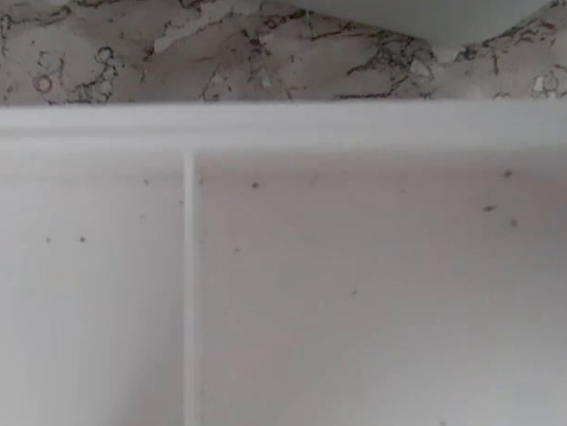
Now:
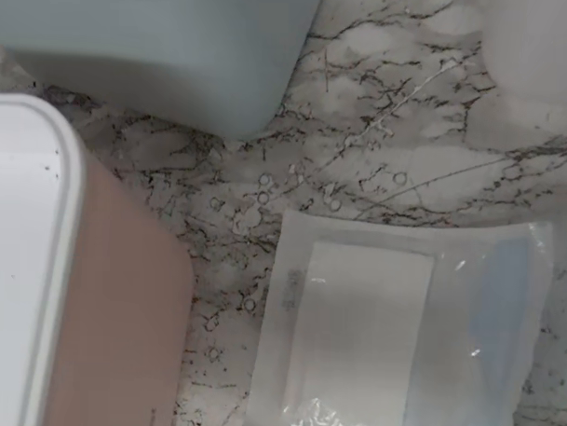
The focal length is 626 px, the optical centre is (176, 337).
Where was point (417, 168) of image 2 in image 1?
out of view
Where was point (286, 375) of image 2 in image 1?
hidden
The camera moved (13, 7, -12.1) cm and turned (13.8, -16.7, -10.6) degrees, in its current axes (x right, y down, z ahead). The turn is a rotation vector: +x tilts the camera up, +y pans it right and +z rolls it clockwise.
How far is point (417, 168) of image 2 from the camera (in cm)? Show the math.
Match in image 1: out of view, so can't triangulate
Depth ≈ 27.4 cm
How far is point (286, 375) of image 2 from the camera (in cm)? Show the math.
Match in image 1: hidden, so can't triangulate
Depth ≈ 27.9 cm
